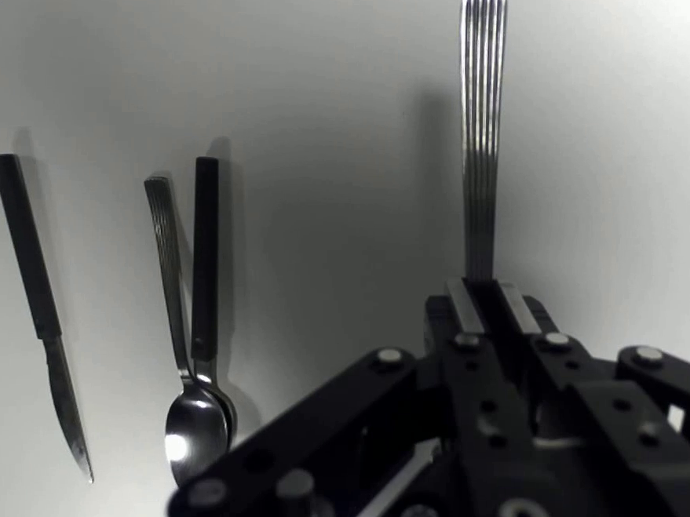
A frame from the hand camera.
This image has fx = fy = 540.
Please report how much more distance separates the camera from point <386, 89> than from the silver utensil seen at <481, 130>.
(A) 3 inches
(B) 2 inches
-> A
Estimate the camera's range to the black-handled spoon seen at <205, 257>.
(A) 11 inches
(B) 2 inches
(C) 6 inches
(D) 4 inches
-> A
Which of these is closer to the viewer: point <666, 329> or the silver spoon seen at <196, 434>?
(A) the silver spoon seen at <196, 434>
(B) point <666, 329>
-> B
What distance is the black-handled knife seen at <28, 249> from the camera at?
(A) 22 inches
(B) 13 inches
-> B
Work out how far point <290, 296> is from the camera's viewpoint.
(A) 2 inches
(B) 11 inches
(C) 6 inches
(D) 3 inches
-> B
